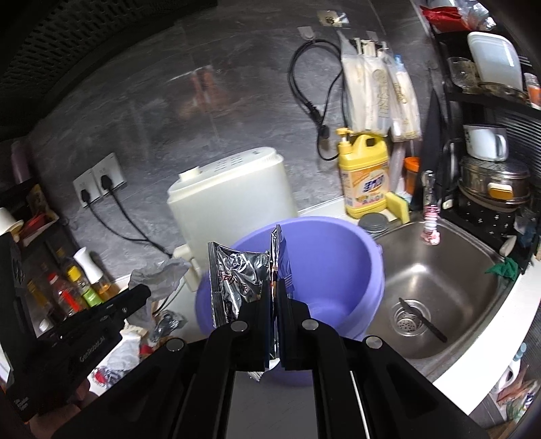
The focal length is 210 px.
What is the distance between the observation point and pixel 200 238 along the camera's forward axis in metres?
0.298

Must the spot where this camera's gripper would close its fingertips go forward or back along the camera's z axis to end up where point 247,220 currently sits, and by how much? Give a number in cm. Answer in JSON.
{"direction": "forward", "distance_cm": 16.1}

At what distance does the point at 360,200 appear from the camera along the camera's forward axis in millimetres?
499

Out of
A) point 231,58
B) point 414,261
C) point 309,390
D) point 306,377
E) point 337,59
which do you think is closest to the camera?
point 306,377

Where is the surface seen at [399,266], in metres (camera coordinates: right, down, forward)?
(0.356, 0.096, 0.489)

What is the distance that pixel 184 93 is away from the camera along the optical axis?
0.371m

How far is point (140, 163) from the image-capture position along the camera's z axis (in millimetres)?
416

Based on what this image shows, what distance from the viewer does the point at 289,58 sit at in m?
0.376

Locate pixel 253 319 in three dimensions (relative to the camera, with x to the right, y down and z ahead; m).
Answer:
(-0.007, 0.039, 0.086)

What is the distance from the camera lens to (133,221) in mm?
473

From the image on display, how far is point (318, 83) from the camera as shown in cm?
41.8

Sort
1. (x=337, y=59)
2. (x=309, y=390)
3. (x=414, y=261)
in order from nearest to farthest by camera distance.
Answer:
(x=309, y=390), (x=337, y=59), (x=414, y=261)

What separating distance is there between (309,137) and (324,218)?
0.319 m

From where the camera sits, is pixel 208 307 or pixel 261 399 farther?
pixel 261 399

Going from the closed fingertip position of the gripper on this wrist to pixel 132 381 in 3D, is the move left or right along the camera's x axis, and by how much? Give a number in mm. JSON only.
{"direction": "left", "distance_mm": 46}

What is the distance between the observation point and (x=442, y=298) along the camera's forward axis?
15.08 inches

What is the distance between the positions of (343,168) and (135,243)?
23.34 inches

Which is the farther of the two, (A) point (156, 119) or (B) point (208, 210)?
(A) point (156, 119)

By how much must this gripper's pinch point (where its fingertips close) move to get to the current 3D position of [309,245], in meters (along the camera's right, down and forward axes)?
(0.053, -0.017, 0.152)

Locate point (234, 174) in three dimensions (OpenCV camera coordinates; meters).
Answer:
(-0.048, -0.075, 0.266)

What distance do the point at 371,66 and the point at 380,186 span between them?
1.059 feet

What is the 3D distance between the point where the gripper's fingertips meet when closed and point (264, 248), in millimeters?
157

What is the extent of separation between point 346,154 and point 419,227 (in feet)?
0.892

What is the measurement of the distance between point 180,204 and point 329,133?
1.228 ft

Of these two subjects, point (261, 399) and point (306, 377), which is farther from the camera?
point (261, 399)

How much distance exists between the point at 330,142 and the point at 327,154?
34 millimetres

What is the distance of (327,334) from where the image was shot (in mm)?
70
